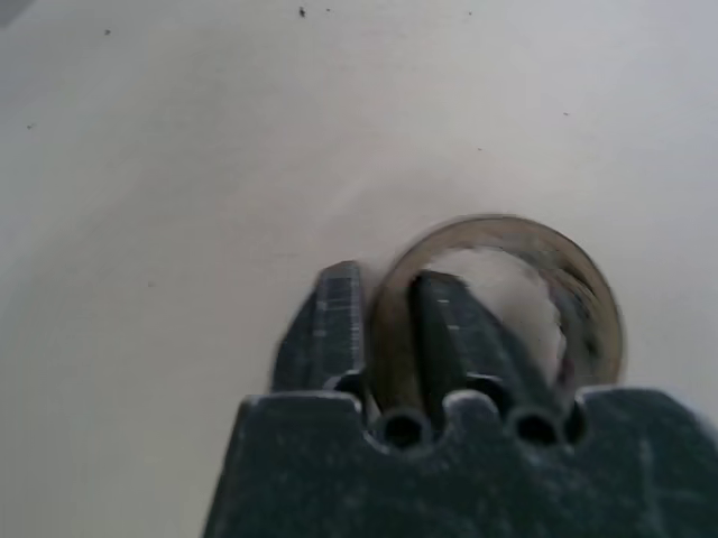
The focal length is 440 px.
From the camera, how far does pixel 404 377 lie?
0.098 meters

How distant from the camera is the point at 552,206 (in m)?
0.119

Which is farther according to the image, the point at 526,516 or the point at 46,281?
the point at 46,281

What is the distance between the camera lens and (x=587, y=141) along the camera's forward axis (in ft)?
0.434

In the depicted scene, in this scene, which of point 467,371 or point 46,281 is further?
point 46,281

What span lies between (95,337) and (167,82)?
7.4 cm

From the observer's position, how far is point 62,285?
0.110 meters

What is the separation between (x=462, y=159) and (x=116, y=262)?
0.315 ft

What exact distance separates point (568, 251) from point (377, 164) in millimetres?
55

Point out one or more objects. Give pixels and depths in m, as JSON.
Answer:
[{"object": "grey tape roll", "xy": [560, 294], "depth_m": 0.109}]

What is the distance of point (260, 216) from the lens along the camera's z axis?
0.118m

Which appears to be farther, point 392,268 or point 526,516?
point 392,268

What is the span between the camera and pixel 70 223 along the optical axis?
114 mm

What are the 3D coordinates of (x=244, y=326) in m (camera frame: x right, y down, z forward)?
(-0.026, 0.014, 0.108)

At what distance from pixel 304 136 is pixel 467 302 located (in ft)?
0.225

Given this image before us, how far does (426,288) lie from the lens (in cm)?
9.8

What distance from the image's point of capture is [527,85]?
13.8cm

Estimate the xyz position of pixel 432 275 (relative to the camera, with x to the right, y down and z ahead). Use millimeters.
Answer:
(19, 2, 106)
